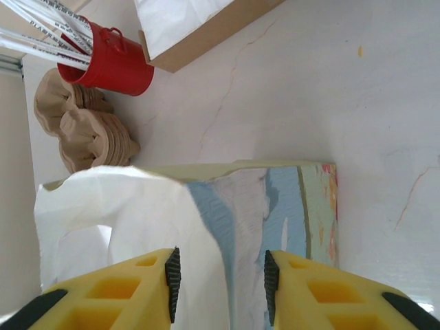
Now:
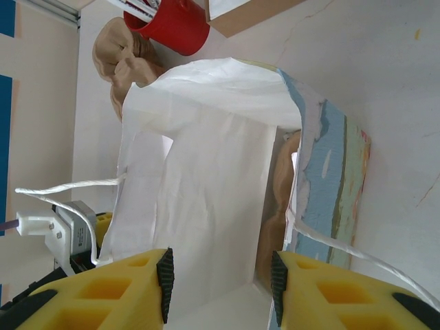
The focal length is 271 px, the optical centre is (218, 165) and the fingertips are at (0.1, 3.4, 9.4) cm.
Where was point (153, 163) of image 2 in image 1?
[93, 259]
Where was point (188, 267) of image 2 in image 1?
out of view
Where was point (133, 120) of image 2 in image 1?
[52, 225]
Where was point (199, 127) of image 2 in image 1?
[144, 198]
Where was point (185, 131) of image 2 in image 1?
[127, 209]
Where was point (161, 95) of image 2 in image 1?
[84, 184]
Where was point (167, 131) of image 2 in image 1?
[104, 217]
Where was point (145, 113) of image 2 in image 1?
[68, 209]
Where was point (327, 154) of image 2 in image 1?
[283, 224]
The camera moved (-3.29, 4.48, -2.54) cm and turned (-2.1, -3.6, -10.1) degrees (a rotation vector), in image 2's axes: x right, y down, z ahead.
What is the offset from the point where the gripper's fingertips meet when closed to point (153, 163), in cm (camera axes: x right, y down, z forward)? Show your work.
Same point in image 1: (93, 259)
Lens distortion: small
Without the rotation = (93, 259) rotated by (2.1, 3.6, 10.1) degrees = (101, 225)
Shift in y = 225 − 163 = 62 px
Pixels from centre = 225 − 165 = 60 px
Depth = (focal length × move down − pixels from centre × move ahead) / shift = (271 × 4.48 − 60 × (-2.54)) / 62 = (1214.08 − (-152.4)) / 62 = 1366.48 / 62 = 22.0 cm
Right of the camera = (x − centre x) × depth / focal length = (153 − 218) × 22.0 / 271 = -5.3 cm
Down from the camera = (y − centre y) × depth / focal length = (163 − 165) × 22.0 / 271 = -0.2 cm
From the fingertips = (right, down, depth) − fingertips = (-5.3, -0.2, 22.0) − (0.1, 3.4, 9.4) = (-5.4, -3.6, 12.6) cm
Would closing now pinch that exact spot? no
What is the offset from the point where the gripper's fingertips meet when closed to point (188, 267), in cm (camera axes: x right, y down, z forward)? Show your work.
Same point in image 1: out of view, so can't triangulate
Depth ≈ 27.6 cm
Right of the camera = (x − centre x) × depth / focal length = (188 − 218) × 27.6 / 271 = -3.1 cm
Down from the camera = (y − centre y) × depth / focal length = (267 − 165) × 27.6 / 271 = 10.4 cm
From the fingertips = (right, down, depth) − fingertips = (-3.1, 10.4, 27.6) − (0.1, 3.4, 9.4) = (-3.2, 7.0, 18.2) cm
Would closing now pinch that exact spot? no
